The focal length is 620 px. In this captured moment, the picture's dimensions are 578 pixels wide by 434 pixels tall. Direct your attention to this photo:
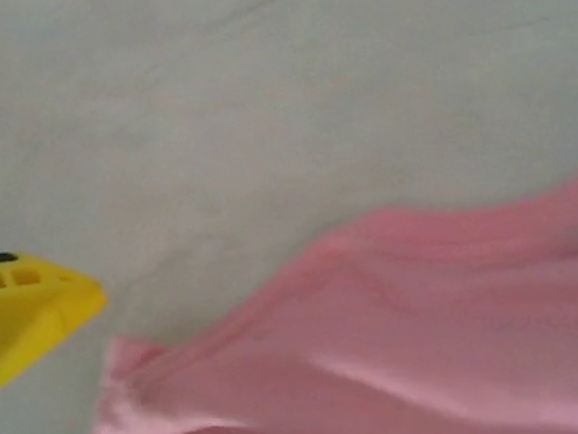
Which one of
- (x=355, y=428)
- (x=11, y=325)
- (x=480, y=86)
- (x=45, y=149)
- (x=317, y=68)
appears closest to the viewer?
(x=11, y=325)

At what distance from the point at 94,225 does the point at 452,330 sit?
7.42 inches

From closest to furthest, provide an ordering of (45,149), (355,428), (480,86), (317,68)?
1. (355,428)
2. (480,86)
3. (317,68)
4. (45,149)

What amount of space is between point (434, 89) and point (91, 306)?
0.181 m

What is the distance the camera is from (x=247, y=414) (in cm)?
27.5

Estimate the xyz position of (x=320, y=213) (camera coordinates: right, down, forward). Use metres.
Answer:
(0.014, -0.002, 0.294)

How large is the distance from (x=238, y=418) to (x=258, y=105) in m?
0.154

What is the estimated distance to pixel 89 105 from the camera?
35.2 cm

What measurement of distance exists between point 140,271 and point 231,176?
6.7 centimetres

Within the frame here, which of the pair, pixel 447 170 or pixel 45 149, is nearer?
pixel 447 170

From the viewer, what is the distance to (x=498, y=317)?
26.0 centimetres

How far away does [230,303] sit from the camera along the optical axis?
0.293 metres

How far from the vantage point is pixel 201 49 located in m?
0.340

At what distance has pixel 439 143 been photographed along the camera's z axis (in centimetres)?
28.8

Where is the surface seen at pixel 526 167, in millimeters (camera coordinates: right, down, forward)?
(99, -21, 274)

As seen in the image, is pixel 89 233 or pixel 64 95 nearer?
pixel 89 233

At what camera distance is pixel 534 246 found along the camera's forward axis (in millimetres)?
265

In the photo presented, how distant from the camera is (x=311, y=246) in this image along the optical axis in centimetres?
29.1

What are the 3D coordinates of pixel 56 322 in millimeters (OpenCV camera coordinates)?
(-93, 42, 239)

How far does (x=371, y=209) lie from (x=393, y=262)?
26 millimetres

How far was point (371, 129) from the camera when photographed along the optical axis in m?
0.299

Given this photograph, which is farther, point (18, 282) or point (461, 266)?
point (461, 266)

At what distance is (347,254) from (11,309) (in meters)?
0.145
